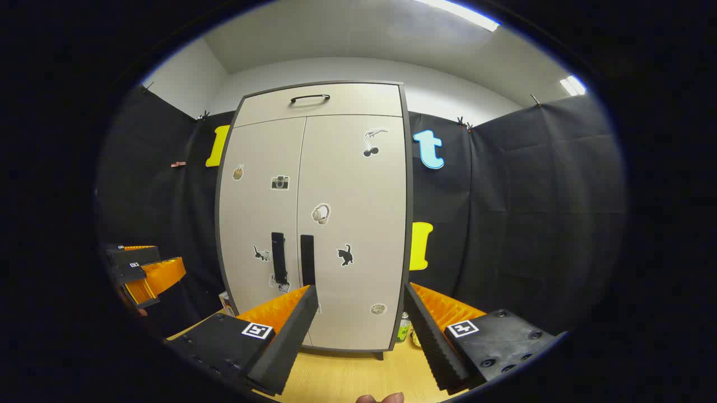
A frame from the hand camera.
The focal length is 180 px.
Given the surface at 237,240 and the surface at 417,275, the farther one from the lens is the surface at 417,275.
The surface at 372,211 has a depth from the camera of 16 inches.
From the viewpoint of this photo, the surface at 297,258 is 16 inches away.
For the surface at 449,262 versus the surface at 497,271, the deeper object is the surface at 449,262.
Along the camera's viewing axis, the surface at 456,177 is 26 inches out.
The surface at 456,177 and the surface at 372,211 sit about 19 inches from each other.
